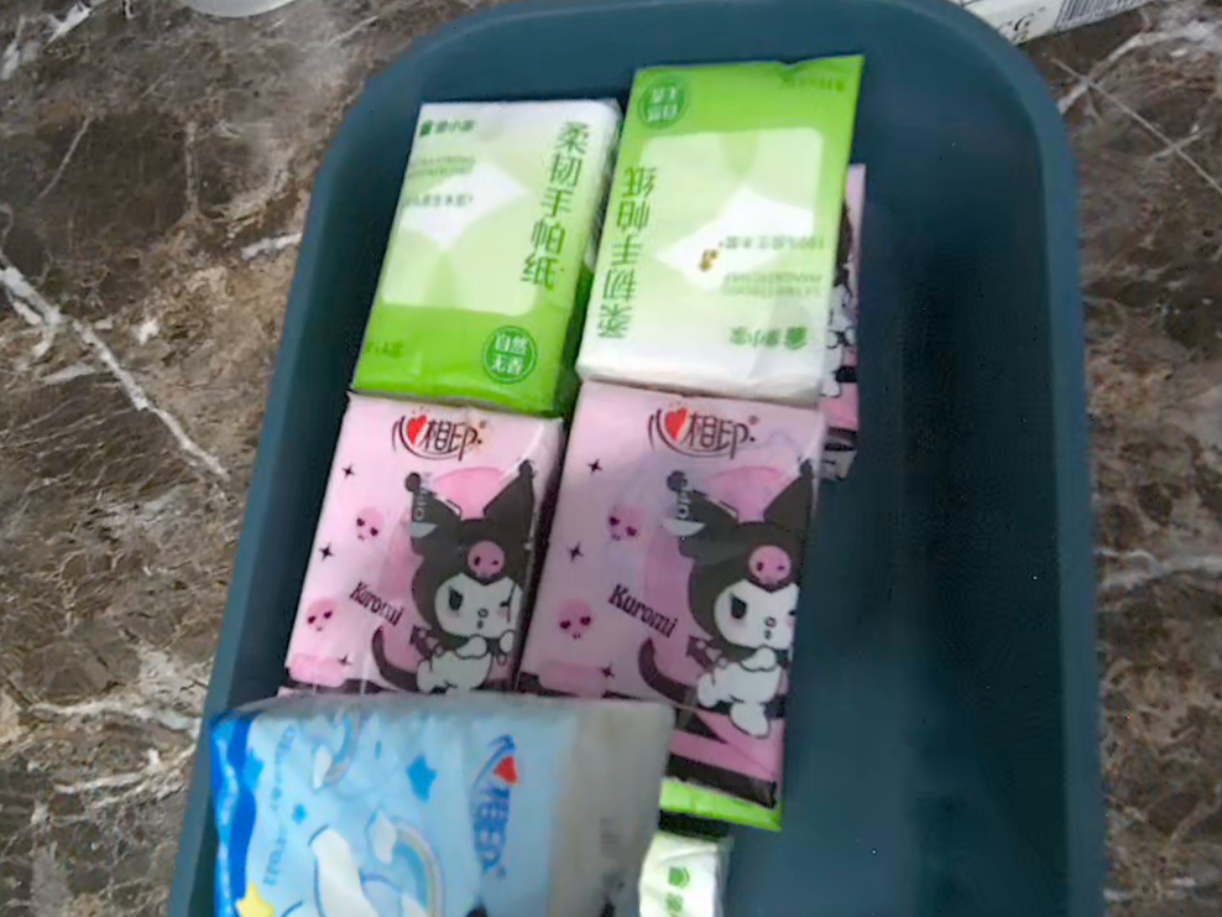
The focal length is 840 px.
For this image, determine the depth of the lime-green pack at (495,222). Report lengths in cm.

About 19.4 cm from the camera.

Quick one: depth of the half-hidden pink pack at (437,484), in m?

Around 0.181 m.

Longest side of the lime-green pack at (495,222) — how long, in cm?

Maybe 7.2 cm.

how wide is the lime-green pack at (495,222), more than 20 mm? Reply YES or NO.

YES

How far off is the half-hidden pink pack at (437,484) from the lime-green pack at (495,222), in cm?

Just about 6.0 cm.

